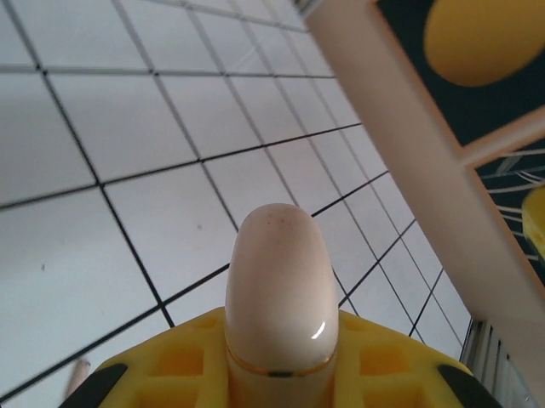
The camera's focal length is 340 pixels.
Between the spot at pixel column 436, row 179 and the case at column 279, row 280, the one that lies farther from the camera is the spot at pixel column 436, row 179.
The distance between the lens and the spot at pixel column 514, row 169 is 55.5 centimeters.
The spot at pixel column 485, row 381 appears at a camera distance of 53.3 centimeters.
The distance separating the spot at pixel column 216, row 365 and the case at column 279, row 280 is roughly 2.0 centimeters.
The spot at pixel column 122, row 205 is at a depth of 25.4 centimeters.
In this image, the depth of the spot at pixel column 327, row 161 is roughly 48.2 centimeters.
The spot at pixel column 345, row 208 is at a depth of 46.3 centimeters.
